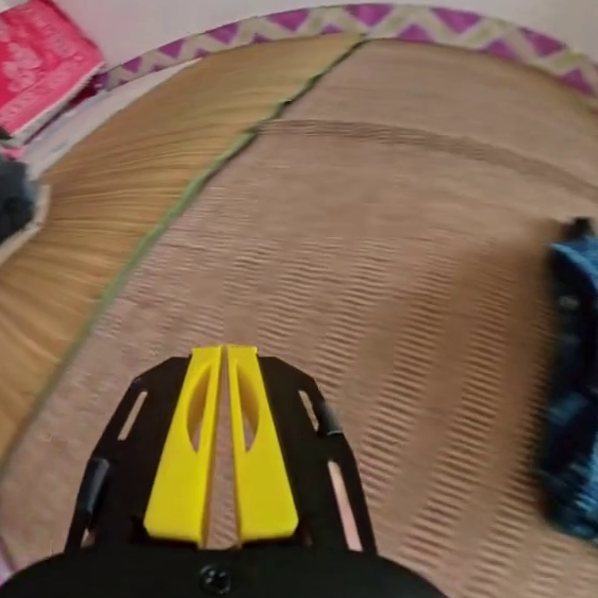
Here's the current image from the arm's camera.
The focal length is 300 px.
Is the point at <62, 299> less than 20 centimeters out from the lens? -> No.
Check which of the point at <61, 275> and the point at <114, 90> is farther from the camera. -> The point at <114, 90>.
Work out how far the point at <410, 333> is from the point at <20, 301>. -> 80.5 centimeters.
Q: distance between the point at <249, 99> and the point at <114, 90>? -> 227.2 centimeters.
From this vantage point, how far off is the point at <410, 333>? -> 35.8 centimeters.
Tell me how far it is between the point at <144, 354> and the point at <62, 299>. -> 29.1 centimeters.
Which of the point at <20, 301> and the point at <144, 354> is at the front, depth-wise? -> The point at <144, 354>.
